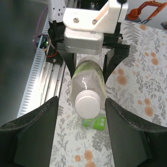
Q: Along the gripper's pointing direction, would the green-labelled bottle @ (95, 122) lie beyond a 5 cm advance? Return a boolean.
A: True
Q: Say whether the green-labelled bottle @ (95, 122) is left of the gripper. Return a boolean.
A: False
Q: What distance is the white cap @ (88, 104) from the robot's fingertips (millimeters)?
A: Roughly 9 mm.
